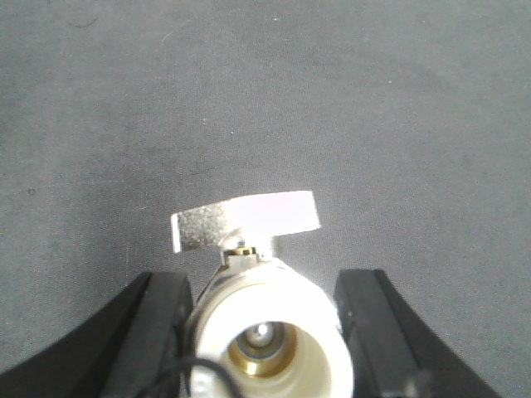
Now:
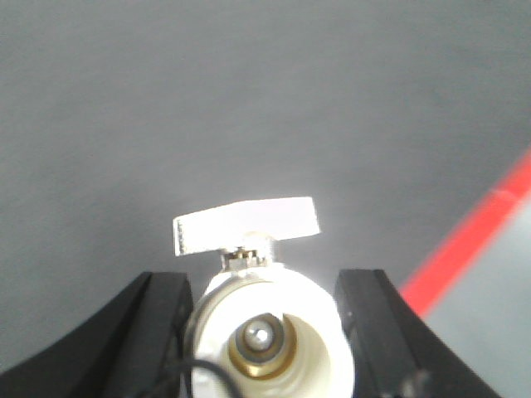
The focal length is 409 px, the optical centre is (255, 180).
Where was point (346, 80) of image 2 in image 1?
[324, 114]
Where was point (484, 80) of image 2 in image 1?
[463, 107]
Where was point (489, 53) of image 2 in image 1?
[467, 79]
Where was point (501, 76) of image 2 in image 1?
[481, 103]
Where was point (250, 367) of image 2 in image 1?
moved
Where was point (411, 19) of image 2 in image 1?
[387, 48]
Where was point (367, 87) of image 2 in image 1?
[345, 121]
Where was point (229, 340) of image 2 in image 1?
moved
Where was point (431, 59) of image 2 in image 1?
[409, 88]
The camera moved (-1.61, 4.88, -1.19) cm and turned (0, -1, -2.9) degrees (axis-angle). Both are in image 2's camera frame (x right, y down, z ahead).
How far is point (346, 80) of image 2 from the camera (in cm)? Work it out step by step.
In image 1: (324, 114)
Lens distortion: small
With the camera's turn undone = (324, 114) rotated by (0, 1, 2.9) degrees = (335, 118)
Shift in y = 118 - 80 = 38 px
Pixels from centre = 118 - 180 = -62 px
Depth = (focal length * move down - pixels from centre * move ahead) / shift = (409 * 4.88 - (-62) * (-1.19)) / 38 = (1995.92 - 73.78) / 38 = 1922.14 / 38 = 50.6 cm
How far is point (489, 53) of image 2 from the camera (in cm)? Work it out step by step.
In image 1: (467, 79)
Lens distortion: small
With the camera's turn undone = (467, 79) rotated by (0, 1, 2.9) degrees = (481, 89)
Shift in y = 89 - 53 = 36 px
Pixels from centre = 89 - 180 = -91 px
Depth = (focal length * move down - pixels from centre * move ahead) / shift = (409 * 4.88 - (-91) * (-1.19)) / 36 = (1995.92 - 108.29) / 36 = 1887.63 / 36 = 52.4 cm
